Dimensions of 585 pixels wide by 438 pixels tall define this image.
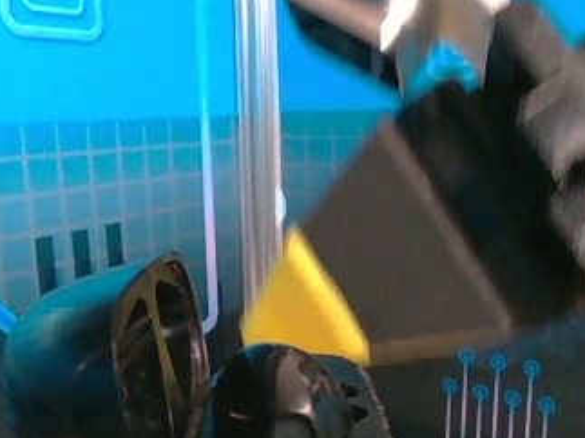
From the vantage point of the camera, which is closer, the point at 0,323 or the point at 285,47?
the point at 0,323

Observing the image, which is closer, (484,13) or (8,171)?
(484,13)

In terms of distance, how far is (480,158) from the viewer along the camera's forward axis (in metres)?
0.17

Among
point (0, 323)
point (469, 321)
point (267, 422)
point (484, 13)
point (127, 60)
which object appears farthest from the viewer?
point (127, 60)

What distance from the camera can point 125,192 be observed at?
743 millimetres

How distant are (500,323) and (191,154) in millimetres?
691

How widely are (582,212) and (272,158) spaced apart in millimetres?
748

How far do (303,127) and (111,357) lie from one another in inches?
32.19

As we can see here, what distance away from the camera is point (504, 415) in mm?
778

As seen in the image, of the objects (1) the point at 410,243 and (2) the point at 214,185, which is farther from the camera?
(2) the point at 214,185

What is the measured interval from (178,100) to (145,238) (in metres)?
0.16

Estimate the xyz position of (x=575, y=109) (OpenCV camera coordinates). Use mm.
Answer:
(57, -22, 144)

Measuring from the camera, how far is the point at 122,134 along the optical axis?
73.5cm

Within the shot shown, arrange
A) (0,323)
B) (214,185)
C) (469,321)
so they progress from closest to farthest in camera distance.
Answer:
(469,321) → (0,323) → (214,185)

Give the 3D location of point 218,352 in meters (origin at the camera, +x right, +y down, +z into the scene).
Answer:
(-0.093, 0.168, 0.880)

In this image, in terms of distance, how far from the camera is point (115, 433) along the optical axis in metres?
0.07

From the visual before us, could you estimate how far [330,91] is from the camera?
2.776 feet

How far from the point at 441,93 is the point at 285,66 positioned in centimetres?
72.3

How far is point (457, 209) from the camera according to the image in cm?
16.6

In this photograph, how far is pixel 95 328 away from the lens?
2.67 inches

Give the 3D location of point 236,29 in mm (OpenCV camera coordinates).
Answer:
(-68, -229, 868)

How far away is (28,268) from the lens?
2.129 ft

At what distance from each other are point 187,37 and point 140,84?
0.09 m
